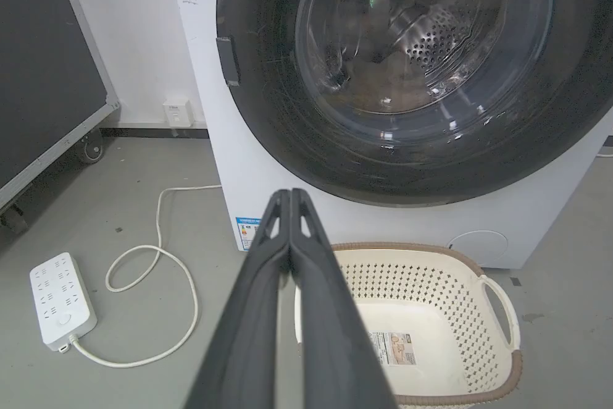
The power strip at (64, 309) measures 10.5 centimetres across.
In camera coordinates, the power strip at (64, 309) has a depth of 61.9 centimetres.
